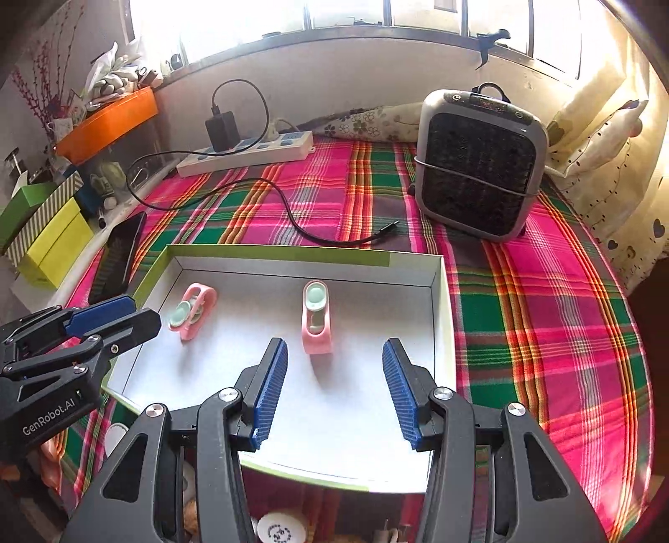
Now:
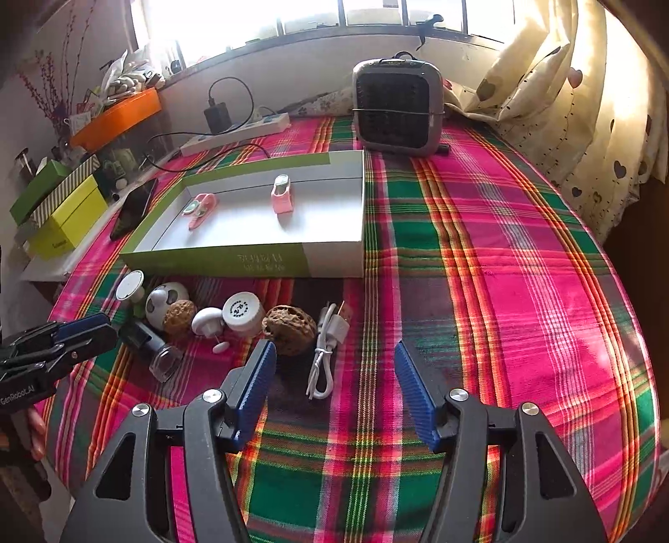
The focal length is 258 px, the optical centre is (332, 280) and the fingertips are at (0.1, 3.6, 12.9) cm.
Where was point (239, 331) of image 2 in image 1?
out of view
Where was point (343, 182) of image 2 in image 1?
[406, 291]
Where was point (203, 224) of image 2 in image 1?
[200, 337]
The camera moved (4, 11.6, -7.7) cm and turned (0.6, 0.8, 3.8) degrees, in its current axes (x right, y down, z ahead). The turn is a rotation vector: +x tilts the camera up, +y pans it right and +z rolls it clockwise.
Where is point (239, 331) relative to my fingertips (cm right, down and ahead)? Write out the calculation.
Match in image 1: out of view, so can't triangulate
Depth ≈ 15.4 cm
Right of the camera ≈ -5.9 cm
Down from the camera ≈ 3.2 cm
Offset = (right, down, depth) - fingertips = (-5.9, 3.2, 15.4) - (0.1, 3.6, 12.9) = (-6.0, -0.4, 2.5) cm
Between the fingers? no
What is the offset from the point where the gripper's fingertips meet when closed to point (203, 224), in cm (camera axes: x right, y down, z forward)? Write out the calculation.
Match in image 1: (200, 337)
Lens distortion: too large to triangulate
Depth ≈ 25.7 cm
Right of the camera ≈ -14.3 cm
Down from the camera ≈ -6.2 cm
Offset = (right, down, depth) - fingertips = (-14.3, -6.2, 25.7) - (0.1, 3.6, 12.9) = (-14.4, -9.8, 12.8) cm
Between the fingers? no
